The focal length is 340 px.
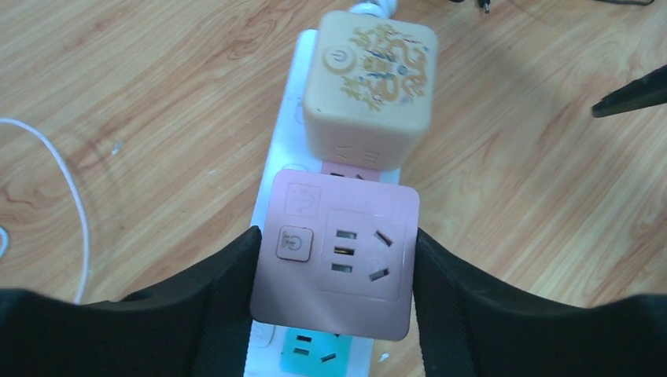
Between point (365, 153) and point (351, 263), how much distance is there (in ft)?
0.212

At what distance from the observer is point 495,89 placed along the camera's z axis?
251mm

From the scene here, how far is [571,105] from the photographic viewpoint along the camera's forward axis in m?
0.250

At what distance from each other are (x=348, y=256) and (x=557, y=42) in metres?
0.259

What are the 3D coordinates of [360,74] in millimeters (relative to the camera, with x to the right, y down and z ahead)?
(9, -51, 146)

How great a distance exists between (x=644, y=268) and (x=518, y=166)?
0.340 ft

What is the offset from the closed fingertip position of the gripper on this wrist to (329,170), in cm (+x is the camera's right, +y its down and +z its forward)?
(-0.5, -3.1, 4.6)

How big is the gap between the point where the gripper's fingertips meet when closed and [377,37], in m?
0.089

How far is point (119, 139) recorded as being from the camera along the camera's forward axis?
22.7 cm

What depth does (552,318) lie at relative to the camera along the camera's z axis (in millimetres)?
47

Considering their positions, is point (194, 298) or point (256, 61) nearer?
point (194, 298)

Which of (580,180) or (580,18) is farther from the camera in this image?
(580,18)

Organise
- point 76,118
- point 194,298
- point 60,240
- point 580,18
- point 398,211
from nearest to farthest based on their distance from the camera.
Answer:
1. point 194,298
2. point 398,211
3. point 60,240
4. point 76,118
5. point 580,18

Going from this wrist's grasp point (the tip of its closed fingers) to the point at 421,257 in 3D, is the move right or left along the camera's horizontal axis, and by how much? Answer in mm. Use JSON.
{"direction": "right", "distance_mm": 30}

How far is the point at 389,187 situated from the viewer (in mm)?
134

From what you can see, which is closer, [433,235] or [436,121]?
[433,235]

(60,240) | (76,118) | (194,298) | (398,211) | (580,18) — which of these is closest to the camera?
(194,298)

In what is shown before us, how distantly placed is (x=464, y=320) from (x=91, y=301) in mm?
218

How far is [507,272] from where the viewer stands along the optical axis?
21.7 cm

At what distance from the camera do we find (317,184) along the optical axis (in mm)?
133

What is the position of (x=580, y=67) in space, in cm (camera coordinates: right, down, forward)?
(18.6, -9.6, 25.9)

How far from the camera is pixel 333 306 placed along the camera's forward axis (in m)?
0.122

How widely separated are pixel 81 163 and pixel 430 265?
0.764ft

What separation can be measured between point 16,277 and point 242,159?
0.497 feet

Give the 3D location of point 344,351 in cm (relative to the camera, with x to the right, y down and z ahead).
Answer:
(0.3, 8.1, 17.1)

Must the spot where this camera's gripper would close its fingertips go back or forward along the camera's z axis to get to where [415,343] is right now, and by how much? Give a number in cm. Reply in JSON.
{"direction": "forward", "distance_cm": 5.5}

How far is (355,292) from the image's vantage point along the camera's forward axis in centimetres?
12.2
